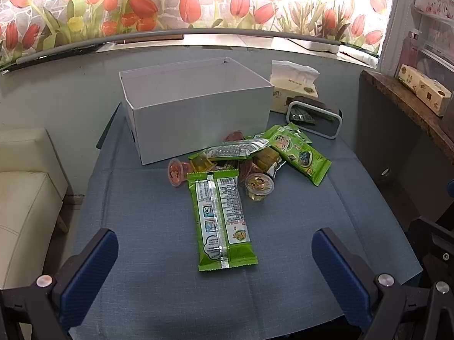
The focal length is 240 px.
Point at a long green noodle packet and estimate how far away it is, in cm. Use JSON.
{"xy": [283, 138], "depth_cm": 47.2}
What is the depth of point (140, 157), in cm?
42.0
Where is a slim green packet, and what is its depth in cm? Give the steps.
Location: (215, 196)
Edge pixels: (196, 222), (243, 216)
Size in the image = sqrt((243 - 196)**2 + (222 - 216)**2) = 47 px
Physical size ~ 6.7 cm
Distance = focal length * physical size / size in the image = 240 * 6.7 / 47 = 34.2 cm
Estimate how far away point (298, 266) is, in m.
0.297
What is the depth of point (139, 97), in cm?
54.1
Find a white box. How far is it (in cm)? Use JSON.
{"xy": [183, 107], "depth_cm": 38.9}
